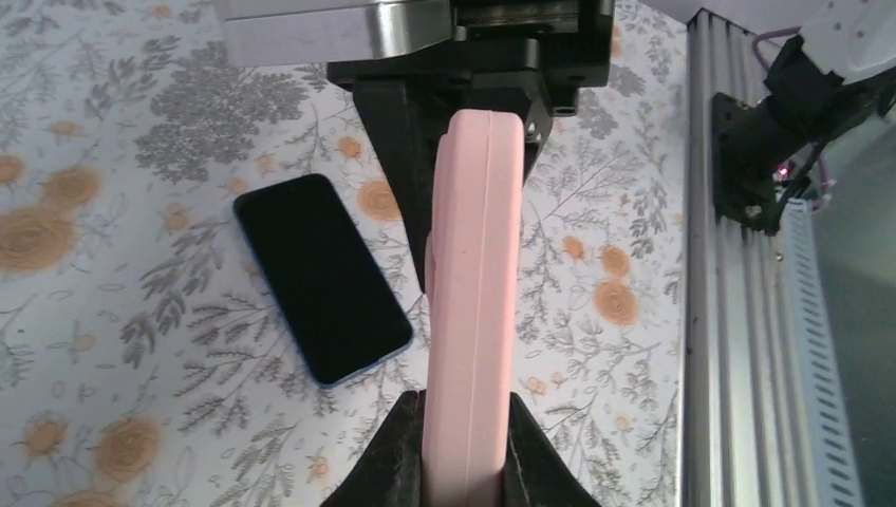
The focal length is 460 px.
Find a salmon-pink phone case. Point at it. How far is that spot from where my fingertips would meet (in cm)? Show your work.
Where the fingertips would meet: pixel (458, 417), depth ≈ 9.5 cm
Salmon-pink phone case: pixel (477, 190), depth ≈ 6.9 cm
Forward = object depth − fingertip depth = 6.9 − 9.5 = -2.6 cm
Right of the fingertips ≈ 0.2 cm
Down from the fingertips ≈ -4.4 cm
Straight-line distance = √(forward² + right² + down²) = √((-2.6)² + 0.2² + (-4.4)²) = 5.1 cm
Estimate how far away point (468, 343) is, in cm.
6.9
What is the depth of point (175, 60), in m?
0.367
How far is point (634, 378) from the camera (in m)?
0.341
